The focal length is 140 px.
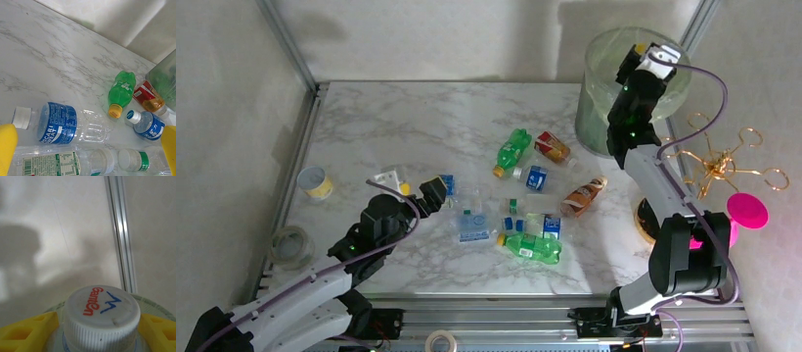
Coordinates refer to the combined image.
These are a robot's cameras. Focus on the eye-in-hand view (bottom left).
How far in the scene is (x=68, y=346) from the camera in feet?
0.252

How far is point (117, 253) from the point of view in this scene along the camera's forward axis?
455 millimetres

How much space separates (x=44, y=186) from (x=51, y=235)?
11.1 cm

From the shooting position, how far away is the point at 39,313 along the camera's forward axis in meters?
0.388

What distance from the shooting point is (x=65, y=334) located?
7.8 cm

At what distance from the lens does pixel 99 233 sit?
16.47 inches

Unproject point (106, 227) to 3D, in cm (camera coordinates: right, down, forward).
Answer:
(5.4, -10.8, 42.3)

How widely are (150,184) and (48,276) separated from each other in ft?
1.061

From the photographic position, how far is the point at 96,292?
0.090m

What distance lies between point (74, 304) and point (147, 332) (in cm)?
4.2

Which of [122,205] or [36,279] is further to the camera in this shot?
[122,205]

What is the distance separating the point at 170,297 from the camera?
14.13 inches

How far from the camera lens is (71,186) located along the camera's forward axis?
358 millimetres

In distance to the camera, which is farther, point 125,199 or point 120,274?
point 120,274

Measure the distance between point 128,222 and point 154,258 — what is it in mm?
129

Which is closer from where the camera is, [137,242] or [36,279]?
[36,279]

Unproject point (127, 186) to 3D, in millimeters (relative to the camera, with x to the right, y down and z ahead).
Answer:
(103, -203, 369)
